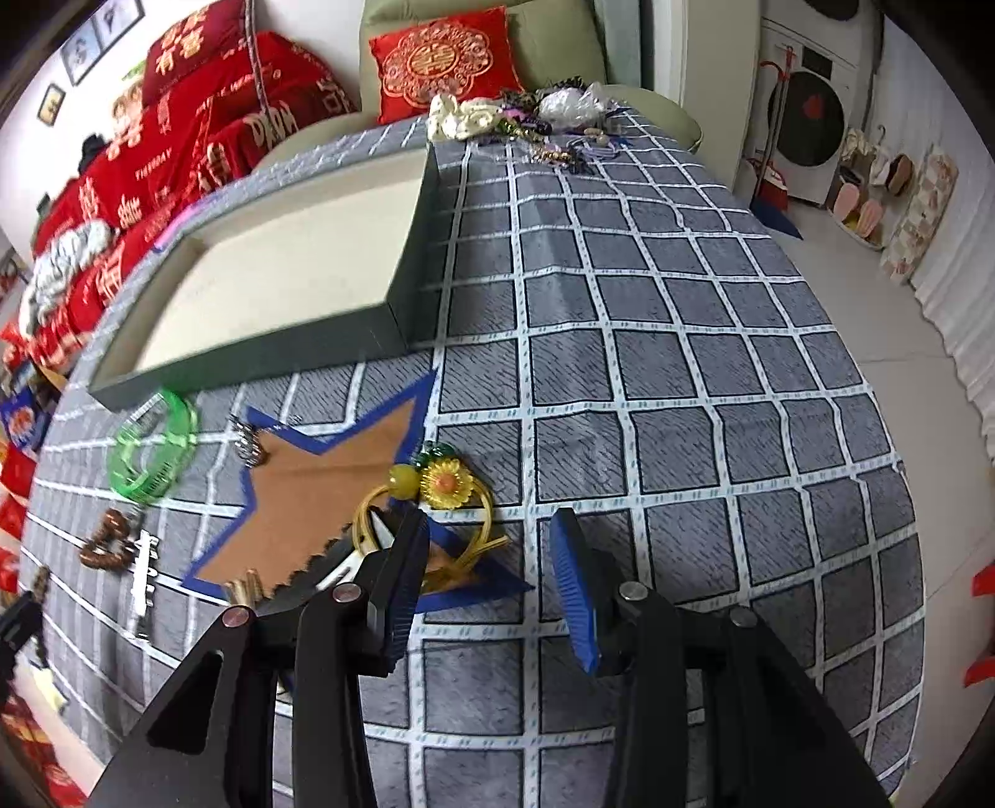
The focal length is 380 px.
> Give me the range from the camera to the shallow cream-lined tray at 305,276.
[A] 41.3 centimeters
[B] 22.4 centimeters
[B]
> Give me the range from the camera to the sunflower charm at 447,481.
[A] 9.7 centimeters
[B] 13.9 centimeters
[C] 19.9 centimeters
[B]
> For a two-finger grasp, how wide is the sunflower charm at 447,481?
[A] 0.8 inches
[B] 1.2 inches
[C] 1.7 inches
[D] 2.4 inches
[A]
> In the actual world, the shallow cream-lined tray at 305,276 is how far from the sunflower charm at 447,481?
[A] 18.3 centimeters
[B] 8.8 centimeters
[A]
